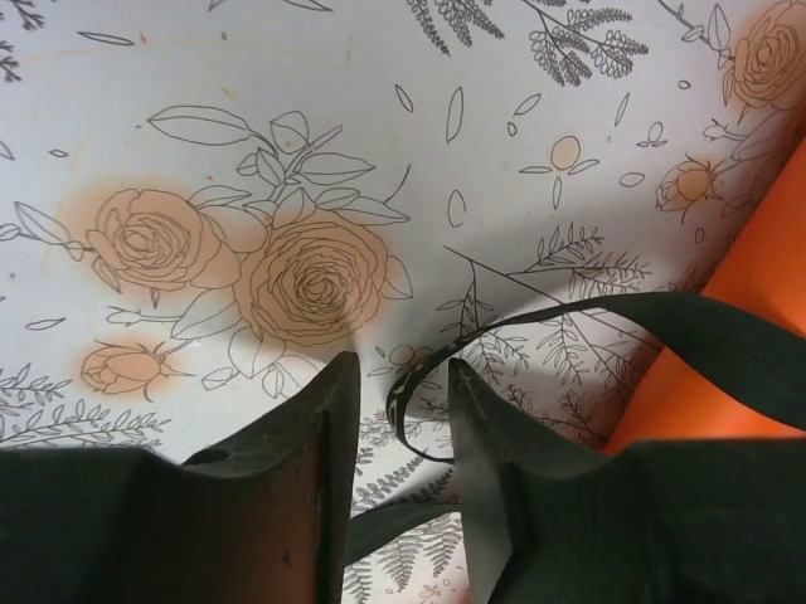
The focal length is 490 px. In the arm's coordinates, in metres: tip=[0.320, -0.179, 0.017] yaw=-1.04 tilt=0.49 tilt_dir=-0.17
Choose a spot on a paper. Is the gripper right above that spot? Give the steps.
Paper: pixel (756, 252)
Where the gripper would land: (395, 352)
Error right in the picture: about 0.098 m
Error up in the picture: about 0.033 m
Picture right, in the arm's axes = (cos(yaw), sin(yaw)) = (cos(-1.04), sin(-1.04)) = (0.506, -0.862)
Picture up, in the arm's axes = (-sin(yaw), cos(yaw)) = (0.862, 0.506)
Move = error right * picture right + error up * picture up = 0.098 * (0.506, -0.862) + 0.033 * (0.862, 0.506) = (0.078, -0.068) m
New position = tip + move = (0.320, -0.179) + (0.078, -0.068) = (0.398, -0.247) m
Length of the move = sqrt(0.078^2 + (-0.068)^2) = 0.103 m
Lined up (within 0.02 m)? 0.103 >= 0.02, so no
